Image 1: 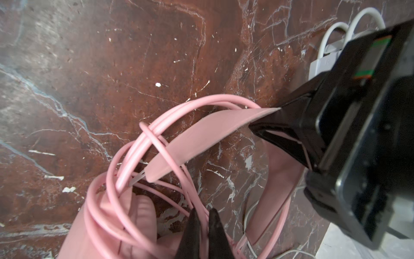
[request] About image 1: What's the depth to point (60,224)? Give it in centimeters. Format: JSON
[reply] {"result_cm": 13.1}
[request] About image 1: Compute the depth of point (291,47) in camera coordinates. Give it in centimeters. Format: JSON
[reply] {"result_cm": 20.7}
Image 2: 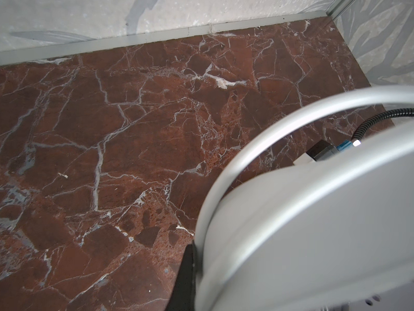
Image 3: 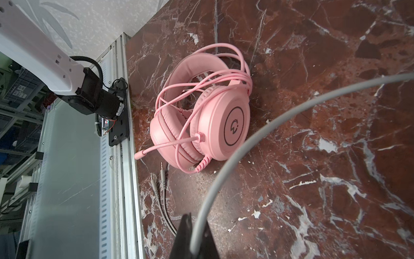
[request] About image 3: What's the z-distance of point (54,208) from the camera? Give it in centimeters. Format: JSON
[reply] {"result_cm": 49.7}
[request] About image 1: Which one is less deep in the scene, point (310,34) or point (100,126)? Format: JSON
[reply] {"result": "point (100,126)"}
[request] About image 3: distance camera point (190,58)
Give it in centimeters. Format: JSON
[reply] {"result_cm": 33.4}
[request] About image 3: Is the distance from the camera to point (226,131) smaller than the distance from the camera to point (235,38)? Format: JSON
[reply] {"result": true}
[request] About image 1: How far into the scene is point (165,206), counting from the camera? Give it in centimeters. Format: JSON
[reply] {"result_cm": 17.1}
